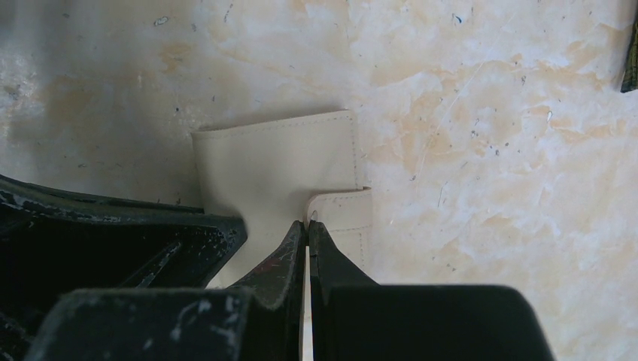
Who is nearer to the camera, pixel (x=538, y=297) or pixel (x=394, y=82)? Answer: pixel (x=394, y=82)
Compute the depth difference, pixel (x=609, y=189) minus pixel (x=391, y=197). Give it in m. Digits only. Answer: 0.037
farther from camera: pixel (x=364, y=152) or pixel (x=271, y=259)? Answer: pixel (x=364, y=152)
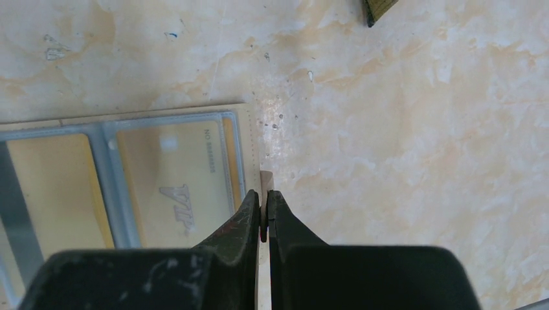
Compute the depth difference, pixel (x=312, y=187) minus pixel (x=103, y=16). Give it in m. Digits only. Answer: 0.053
farther from camera: pixel (x=408, y=90) or pixel (x=120, y=223)? Answer: pixel (x=408, y=90)
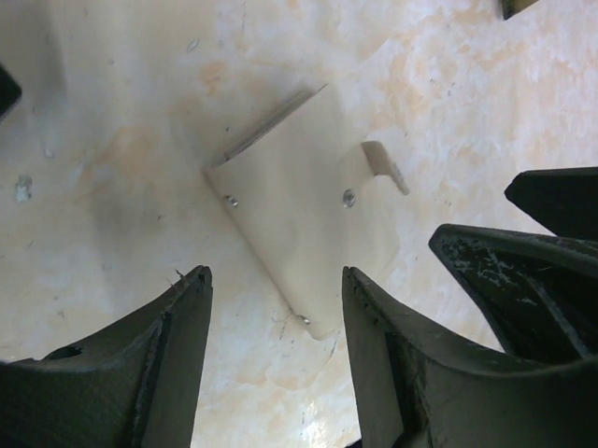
Compute the depth difference, pixel (x=27, y=120) minus pixel (x=577, y=287). Give it in m. Digits only. Answer: 0.025
farther from camera: pixel (x=436, y=339) or pixel (x=343, y=123)? Answer: pixel (x=343, y=123)
